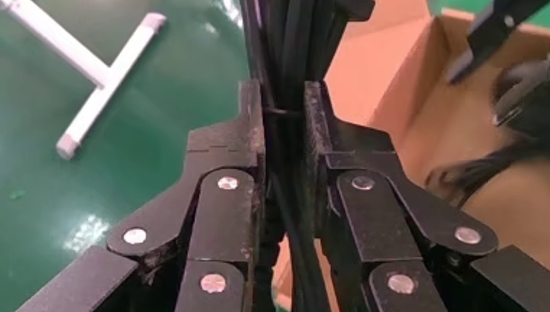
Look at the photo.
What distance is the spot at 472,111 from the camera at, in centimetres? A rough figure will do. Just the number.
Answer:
48
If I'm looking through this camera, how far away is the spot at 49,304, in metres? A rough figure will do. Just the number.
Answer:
0.09
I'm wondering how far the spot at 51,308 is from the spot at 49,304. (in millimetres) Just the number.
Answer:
1
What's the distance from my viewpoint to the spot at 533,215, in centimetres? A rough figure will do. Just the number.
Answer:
43
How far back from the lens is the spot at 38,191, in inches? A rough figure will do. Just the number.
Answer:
69
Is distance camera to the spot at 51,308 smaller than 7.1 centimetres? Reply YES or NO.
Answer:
NO
